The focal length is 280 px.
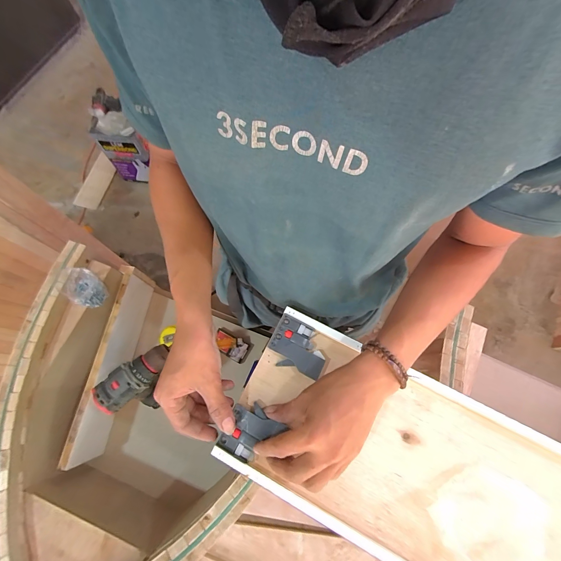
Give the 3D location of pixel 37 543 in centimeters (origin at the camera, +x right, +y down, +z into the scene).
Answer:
(-41.1, 44.5, 46.9)

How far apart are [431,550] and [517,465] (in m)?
0.138

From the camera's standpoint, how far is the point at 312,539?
46.97 inches

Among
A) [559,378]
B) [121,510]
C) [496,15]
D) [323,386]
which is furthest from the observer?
[559,378]

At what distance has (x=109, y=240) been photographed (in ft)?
5.484

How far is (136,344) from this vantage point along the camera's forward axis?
2.389 feet

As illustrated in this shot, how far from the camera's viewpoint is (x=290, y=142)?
201mm

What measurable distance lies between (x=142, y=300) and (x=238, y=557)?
1163 mm

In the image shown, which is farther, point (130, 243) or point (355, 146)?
point (130, 243)

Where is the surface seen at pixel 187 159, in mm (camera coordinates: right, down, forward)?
(-83, -109, 251)

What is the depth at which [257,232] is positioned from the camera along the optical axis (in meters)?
0.284

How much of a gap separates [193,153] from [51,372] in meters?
0.598

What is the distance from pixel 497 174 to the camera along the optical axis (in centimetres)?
18.1

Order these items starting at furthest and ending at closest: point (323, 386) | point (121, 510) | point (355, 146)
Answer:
point (121, 510), point (323, 386), point (355, 146)

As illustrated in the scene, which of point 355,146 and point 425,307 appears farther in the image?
point 425,307

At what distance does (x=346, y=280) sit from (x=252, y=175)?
0.172m

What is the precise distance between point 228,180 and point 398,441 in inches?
13.78

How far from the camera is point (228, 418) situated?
0.324m

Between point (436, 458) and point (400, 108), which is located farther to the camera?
point (436, 458)

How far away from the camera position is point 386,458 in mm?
333

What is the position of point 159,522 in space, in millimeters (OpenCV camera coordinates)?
(-239, 478, 552)

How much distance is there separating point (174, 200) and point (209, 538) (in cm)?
51.7

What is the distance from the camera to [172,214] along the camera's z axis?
35.4 cm
